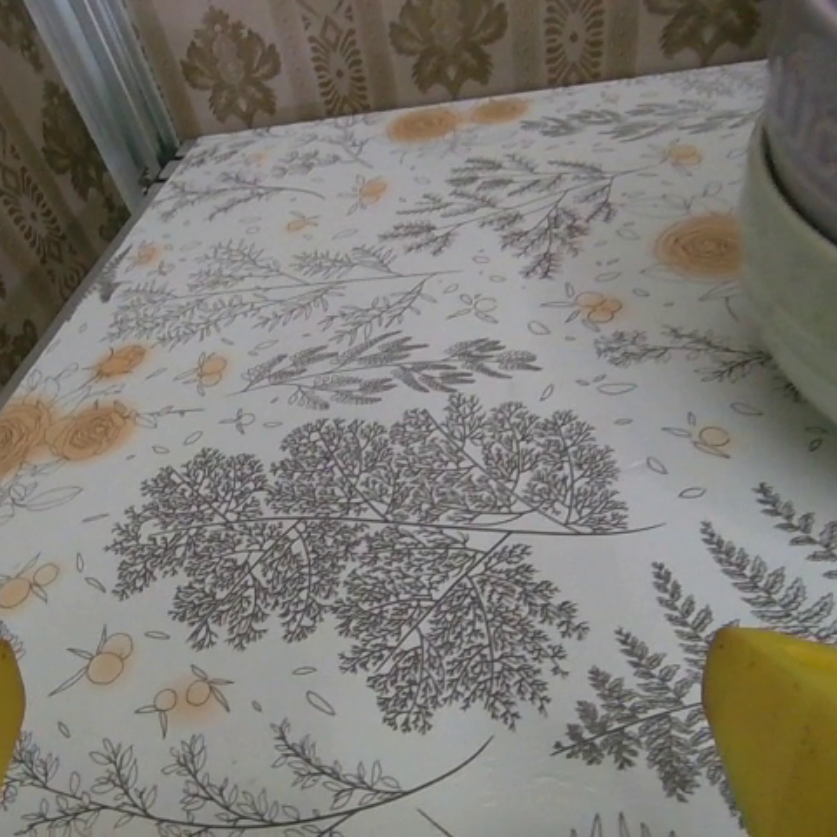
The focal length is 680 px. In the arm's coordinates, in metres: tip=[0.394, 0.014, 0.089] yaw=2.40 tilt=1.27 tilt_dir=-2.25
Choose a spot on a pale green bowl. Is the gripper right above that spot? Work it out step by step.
Pale green bowl: pixel (823, 309)
Where the gripper would land: (429, 824)
Offset right in the picture ≈ 0.098 m
Offset up in the picture ≈ 0.074 m
Picture right, in the arm's axes = (cos(yaw), sin(yaw)) = (cos(2.40), sin(2.40)) = (-0.737, 0.675)
Picture up, in the arm's axes = (-sin(yaw), cos(yaw)) = (-0.675, -0.737)
Move = offset right × picture right + offset up × picture up = 0.098 × (-0.737, 0.675) + 0.074 × (-0.675, -0.737) = (-0.122, 0.012) m
New position = tip + move = (0.394, 0.014) + (-0.122, 0.012) = (0.272, 0.026) m
Length of the move = √((-0.122)² + 0.012²) = 0.123 m
Lined up (within 0.02 m)? 0.123 ≥ 0.02, so no
